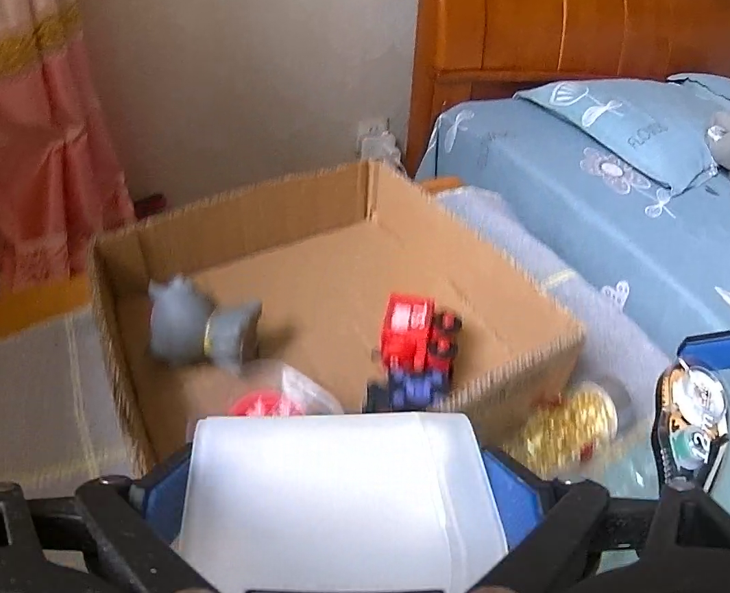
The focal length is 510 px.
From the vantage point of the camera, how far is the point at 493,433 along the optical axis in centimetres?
27.8

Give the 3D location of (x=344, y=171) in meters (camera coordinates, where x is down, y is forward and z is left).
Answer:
(-0.106, 0.425, 0.017)

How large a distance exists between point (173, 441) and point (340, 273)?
191 millimetres

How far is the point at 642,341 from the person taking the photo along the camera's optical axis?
0.39 m

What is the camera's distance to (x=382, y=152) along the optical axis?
1.23 meters

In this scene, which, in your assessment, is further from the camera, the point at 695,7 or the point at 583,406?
the point at 695,7

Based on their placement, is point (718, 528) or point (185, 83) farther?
point (185, 83)

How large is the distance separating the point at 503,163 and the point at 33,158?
2.564ft

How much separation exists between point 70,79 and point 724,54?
1.98 metres

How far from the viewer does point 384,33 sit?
107.4 centimetres

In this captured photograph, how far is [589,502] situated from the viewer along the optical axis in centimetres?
8.4

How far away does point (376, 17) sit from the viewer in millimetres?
1042

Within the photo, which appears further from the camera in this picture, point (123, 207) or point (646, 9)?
point (646, 9)

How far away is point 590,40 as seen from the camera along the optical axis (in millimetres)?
1098

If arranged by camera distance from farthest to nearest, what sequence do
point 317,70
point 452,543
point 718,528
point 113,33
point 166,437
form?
point 317,70 → point 113,33 → point 166,437 → point 452,543 → point 718,528

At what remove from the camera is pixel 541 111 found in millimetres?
1043

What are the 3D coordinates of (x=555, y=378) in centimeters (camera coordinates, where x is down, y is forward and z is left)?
(4.7, 28.6, -11.3)

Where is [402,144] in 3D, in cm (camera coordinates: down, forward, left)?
(-39.2, 128.3, -9.7)

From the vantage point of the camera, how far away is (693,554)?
0.06 m

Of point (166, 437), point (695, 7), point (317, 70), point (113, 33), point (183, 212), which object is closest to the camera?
point (166, 437)

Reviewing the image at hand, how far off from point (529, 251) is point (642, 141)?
0.62 metres

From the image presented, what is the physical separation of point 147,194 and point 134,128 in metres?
0.16

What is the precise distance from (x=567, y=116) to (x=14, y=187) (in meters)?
1.03
